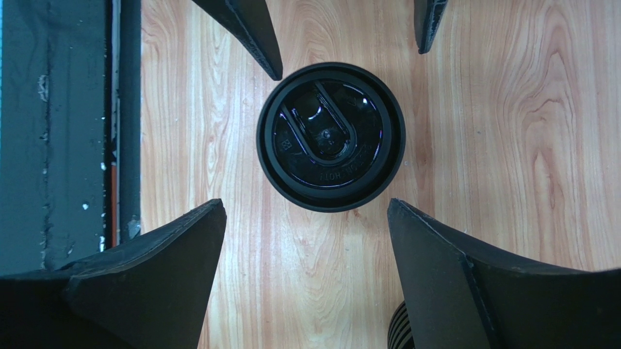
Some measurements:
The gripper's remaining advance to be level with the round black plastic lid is 5 cm.
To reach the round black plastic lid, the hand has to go right.
